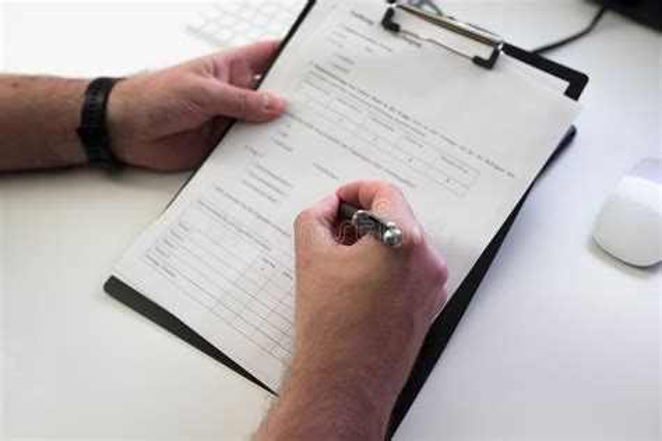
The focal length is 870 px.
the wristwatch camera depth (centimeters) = 71.8
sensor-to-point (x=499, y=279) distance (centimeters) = 64.4
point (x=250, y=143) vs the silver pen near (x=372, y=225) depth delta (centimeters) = 12.1
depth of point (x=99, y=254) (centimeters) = 66.9
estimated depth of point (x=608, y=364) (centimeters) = 60.9
